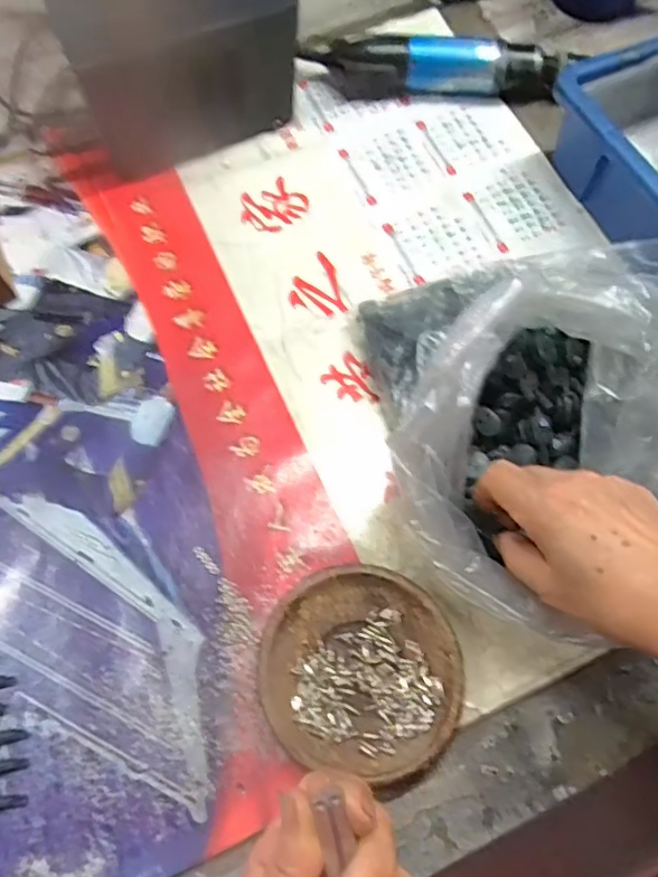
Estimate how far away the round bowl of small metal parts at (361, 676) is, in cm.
36.2
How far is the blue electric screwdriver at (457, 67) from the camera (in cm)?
52.6
